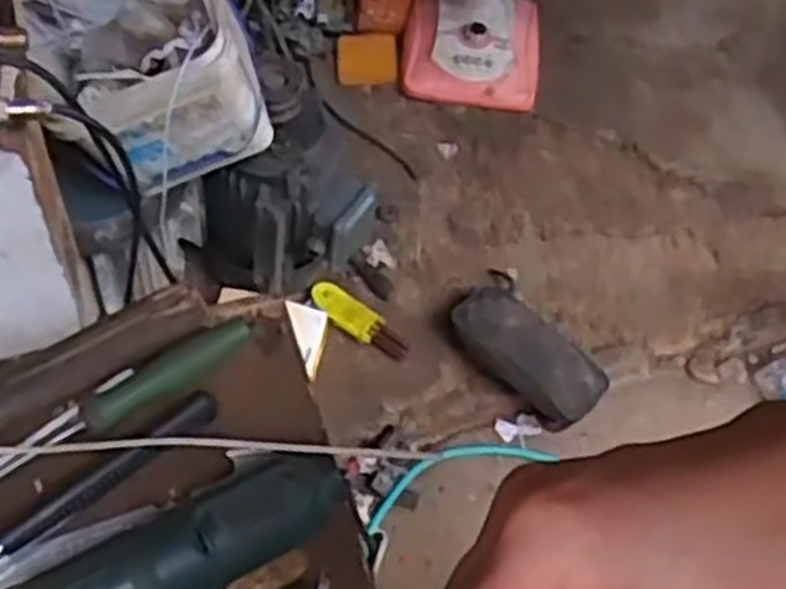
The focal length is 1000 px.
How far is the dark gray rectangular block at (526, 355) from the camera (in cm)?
148.8
